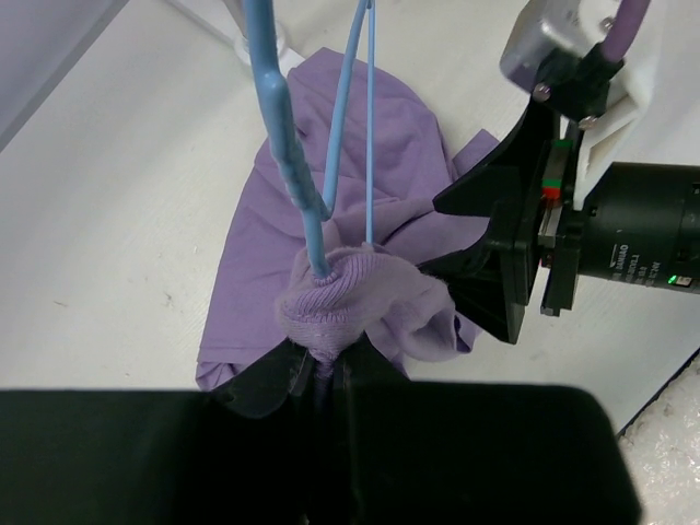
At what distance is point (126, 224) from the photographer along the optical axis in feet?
1.563

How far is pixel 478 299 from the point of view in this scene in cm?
23.8

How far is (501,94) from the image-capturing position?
427 millimetres

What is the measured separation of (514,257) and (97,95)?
0.523 metres

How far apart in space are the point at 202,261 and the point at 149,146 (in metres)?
0.150

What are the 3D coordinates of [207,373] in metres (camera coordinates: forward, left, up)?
(0.433, 0.141, -0.106)

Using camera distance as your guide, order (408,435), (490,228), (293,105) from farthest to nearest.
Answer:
1. (293,105)
2. (490,228)
3. (408,435)

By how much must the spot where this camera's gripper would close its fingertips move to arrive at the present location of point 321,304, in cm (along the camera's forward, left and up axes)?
(-4.8, 0.0, 0.9)

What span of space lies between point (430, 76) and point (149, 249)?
354 millimetres

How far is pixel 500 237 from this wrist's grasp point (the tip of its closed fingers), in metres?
0.077

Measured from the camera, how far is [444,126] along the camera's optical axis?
0.433m

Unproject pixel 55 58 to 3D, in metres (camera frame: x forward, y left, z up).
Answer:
(0.507, 0.349, 0.253)

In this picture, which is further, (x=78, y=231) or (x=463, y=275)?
(x=78, y=231)

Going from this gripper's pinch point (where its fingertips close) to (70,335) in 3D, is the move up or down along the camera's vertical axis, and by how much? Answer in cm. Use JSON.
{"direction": "down", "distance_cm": 5.7}

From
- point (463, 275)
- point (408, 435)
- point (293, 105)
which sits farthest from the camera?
point (293, 105)

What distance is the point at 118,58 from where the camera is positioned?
496 millimetres

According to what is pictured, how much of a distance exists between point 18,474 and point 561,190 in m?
0.188

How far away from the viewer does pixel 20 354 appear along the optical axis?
48.3 centimetres

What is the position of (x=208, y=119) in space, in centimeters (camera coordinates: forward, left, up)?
(47.2, 15.3, 16.6)

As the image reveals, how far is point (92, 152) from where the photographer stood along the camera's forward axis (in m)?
0.491

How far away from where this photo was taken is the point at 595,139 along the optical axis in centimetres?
15.6

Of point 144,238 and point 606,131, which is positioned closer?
point 606,131

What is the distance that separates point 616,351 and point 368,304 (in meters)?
0.378

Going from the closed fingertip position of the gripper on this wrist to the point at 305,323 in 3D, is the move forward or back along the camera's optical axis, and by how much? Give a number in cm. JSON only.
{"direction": "back", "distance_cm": 4.5}

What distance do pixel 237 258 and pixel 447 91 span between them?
27.6 cm

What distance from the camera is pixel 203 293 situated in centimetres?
45.6
